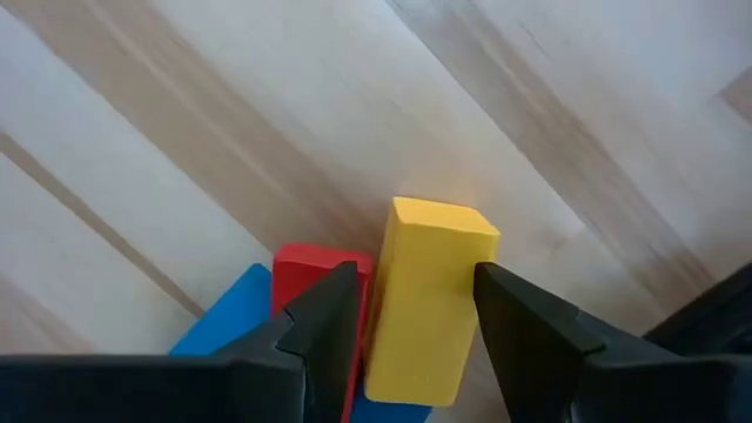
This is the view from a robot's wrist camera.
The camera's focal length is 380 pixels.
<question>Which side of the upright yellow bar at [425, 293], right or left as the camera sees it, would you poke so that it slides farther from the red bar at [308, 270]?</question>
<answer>left</answer>
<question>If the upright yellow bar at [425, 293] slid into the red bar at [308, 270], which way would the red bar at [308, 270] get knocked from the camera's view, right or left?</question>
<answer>left</answer>
